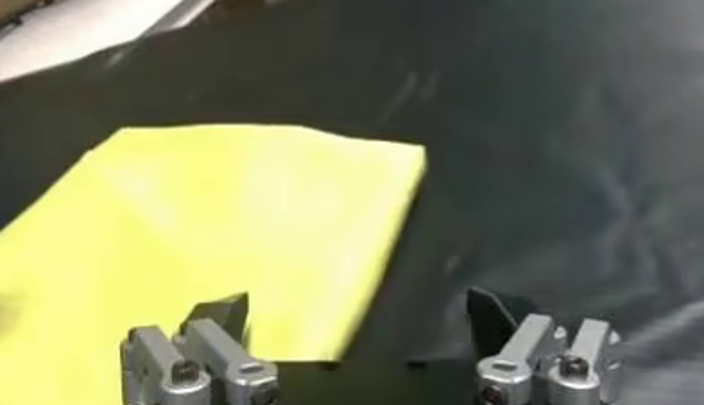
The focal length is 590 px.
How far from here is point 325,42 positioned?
0.476 metres

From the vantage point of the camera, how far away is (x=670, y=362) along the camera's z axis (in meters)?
0.183

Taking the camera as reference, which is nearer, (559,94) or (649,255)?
(649,255)

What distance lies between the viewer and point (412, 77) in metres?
0.376

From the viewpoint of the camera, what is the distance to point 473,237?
0.835ft

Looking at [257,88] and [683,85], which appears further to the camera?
[257,88]

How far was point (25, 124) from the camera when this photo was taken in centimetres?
61.4

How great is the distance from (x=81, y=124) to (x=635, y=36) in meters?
0.471

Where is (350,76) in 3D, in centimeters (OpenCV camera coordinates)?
(-0.2, -8.9, 41.1)

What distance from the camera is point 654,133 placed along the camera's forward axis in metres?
0.259

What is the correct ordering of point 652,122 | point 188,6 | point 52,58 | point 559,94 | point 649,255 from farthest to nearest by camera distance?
point 188,6 > point 52,58 > point 559,94 > point 652,122 > point 649,255

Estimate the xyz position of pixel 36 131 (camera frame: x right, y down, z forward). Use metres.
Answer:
(-0.322, -0.072, 0.585)

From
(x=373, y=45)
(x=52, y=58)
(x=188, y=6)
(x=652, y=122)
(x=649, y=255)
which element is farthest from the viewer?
(x=188, y=6)

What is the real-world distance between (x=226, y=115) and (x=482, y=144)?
0.706ft

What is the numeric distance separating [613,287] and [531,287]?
0.093 ft

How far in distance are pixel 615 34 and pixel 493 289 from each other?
0.606ft

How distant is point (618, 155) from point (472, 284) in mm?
89

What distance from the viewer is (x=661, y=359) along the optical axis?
0.186m

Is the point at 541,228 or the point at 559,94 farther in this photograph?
the point at 559,94

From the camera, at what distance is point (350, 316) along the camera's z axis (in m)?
0.235

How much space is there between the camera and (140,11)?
2.977ft

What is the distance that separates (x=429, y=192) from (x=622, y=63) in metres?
0.124

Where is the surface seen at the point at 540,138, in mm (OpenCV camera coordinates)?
(90, -31, 286)
